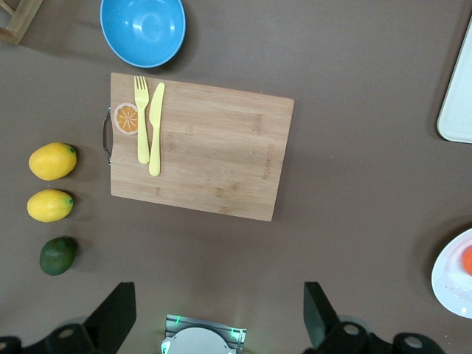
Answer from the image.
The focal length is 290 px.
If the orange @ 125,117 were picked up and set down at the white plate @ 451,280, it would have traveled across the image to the right.
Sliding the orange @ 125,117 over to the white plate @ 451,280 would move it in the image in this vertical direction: down.
